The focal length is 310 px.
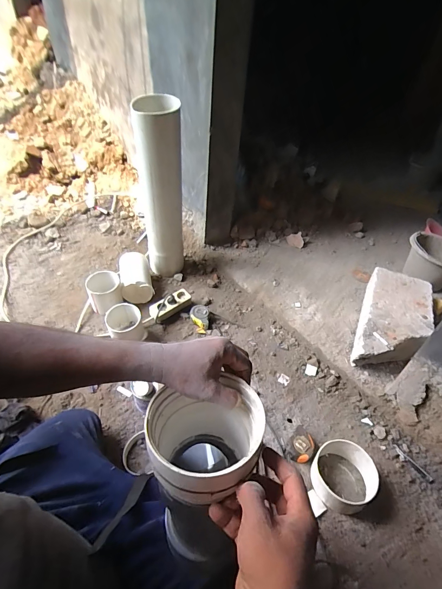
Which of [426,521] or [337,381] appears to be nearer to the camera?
[426,521]

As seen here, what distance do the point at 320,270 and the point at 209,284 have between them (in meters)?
0.489

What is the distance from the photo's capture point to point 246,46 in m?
0.966

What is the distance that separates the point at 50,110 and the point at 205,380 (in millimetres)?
2032

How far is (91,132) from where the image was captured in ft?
5.885

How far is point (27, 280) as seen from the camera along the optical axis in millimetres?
1261

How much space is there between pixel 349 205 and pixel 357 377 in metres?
1.204

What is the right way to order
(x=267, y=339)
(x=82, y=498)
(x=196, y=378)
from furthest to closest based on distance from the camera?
(x=267, y=339)
(x=82, y=498)
(x=196, y=378)

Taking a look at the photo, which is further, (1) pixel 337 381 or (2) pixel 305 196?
(2) pixel 305 196

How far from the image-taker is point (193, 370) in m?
0.364

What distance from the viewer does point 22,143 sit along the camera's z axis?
169.8 centimetres

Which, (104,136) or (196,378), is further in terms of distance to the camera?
(104,136)

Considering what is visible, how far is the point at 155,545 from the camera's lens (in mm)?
487

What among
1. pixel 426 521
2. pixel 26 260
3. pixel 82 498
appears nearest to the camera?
pixel 82 498

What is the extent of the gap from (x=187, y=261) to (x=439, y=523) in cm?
120.4

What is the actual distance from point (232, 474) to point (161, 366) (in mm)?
134

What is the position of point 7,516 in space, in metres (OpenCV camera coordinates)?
(-0.211, 0.220, 0.311)

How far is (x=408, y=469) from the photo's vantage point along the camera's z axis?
2.691 ft

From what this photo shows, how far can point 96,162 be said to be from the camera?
1.790m

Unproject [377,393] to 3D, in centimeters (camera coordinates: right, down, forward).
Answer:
(46.3, 29.3, 93.0)

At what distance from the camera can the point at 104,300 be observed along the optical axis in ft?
3.660

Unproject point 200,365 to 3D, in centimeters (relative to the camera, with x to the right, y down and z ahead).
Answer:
(-2.4, 8.3, 36.7)

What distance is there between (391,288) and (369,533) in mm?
740
